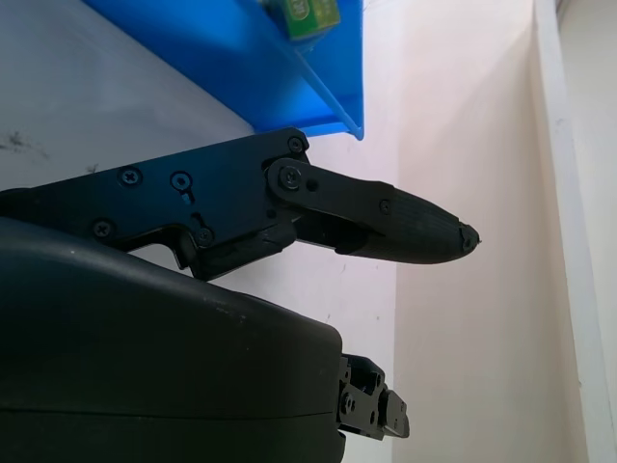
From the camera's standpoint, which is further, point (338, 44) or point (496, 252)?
point (496, 252)

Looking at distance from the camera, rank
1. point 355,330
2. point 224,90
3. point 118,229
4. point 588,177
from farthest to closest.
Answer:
point 588,177, point 355,330, point 224,90, point 118,229

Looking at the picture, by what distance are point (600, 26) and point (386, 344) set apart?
68.7 cm

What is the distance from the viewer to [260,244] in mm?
84

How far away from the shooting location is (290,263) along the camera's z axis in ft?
1.173

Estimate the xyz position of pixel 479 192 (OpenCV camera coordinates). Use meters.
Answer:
(0.268, -0.066, 0.622)

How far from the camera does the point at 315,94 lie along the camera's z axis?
236mm

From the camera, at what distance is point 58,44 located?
167 mm

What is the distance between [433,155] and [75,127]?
1.968 ft

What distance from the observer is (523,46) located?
0.659 m

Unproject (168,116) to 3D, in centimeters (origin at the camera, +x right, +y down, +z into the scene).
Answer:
(-8.6, -6.7, 21.8)

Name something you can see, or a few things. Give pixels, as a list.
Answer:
- green box (308, 14)

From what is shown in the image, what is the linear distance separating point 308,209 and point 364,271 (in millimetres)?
437

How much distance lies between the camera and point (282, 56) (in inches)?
8.06

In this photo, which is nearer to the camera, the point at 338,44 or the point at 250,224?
the point at 250,224

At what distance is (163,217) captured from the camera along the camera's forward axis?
74 mm

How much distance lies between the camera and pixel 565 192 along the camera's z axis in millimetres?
501

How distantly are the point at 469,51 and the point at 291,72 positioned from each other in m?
0.615
